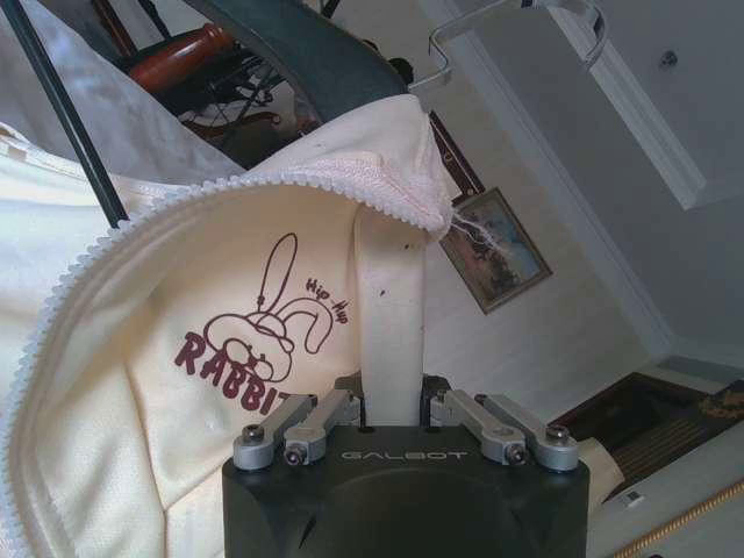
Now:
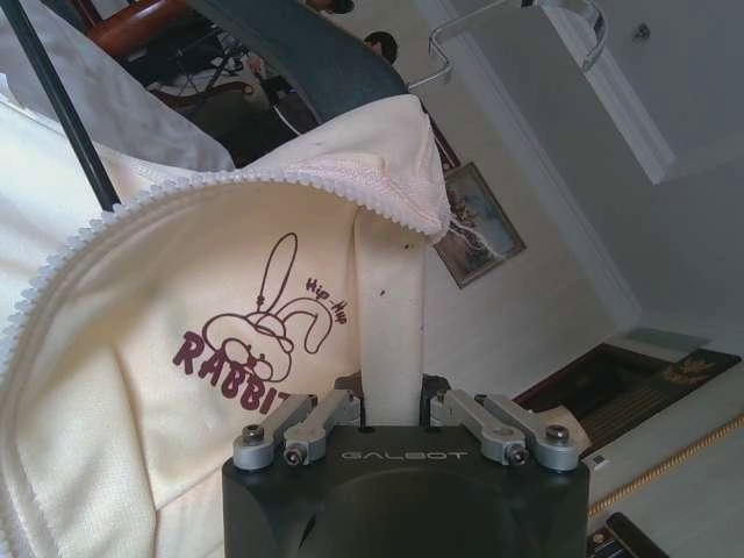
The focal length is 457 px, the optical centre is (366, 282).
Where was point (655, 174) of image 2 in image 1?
[684, 198]
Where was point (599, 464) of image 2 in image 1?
[634, 501]
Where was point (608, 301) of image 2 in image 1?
[639, 328]
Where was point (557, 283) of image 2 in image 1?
[585, 309]
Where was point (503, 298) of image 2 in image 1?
[530, 324]
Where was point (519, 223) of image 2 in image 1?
[545, 249]
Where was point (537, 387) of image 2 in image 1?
[566, 416]
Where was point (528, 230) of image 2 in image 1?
[554, 256]
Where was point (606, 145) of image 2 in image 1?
[634, 171]
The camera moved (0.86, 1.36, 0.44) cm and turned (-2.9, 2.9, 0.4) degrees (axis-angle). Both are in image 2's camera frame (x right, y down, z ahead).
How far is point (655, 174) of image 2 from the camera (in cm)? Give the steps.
In image 1: (684, 198)
Lens distortion: small
Without the rotation = (684, 198) rotated by (2.9, -2.9, -0.4) degrees = (653, 175)
Shift in x = 653 − 655 = -2 px, too small to triangulate
Estimated depth ≈ 257.9 cm
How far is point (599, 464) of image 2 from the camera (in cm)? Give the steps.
In image 1: (634, 501)
Lens distortion: small
Without the rotation = (634, 501) rotated by (2.9, -2.9, -0.4) degrees = (600, 466)
Shift in y = 466 − 464 = 2 px, too small to triangulate
Estimated depth ≈ 226.0 cm
